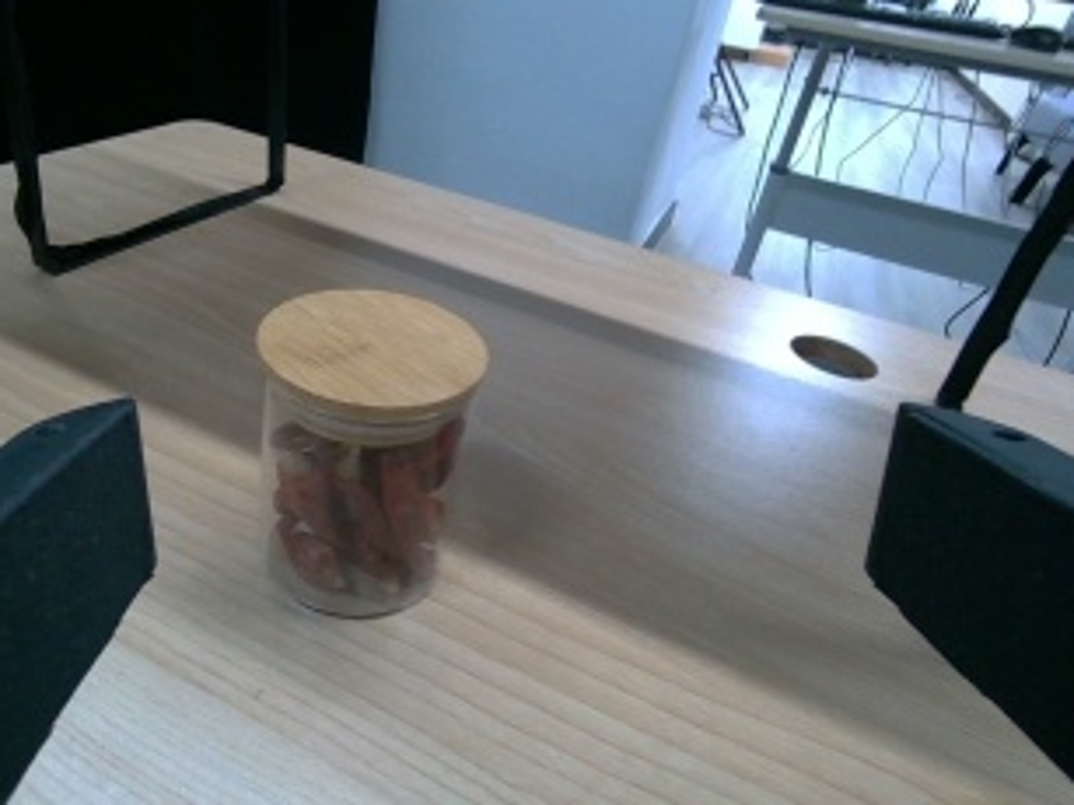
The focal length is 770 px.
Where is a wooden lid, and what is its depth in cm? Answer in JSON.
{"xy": [376, 355], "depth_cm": 17.3}
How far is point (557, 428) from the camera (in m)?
0.282
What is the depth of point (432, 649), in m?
0.188
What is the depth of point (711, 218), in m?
2.678
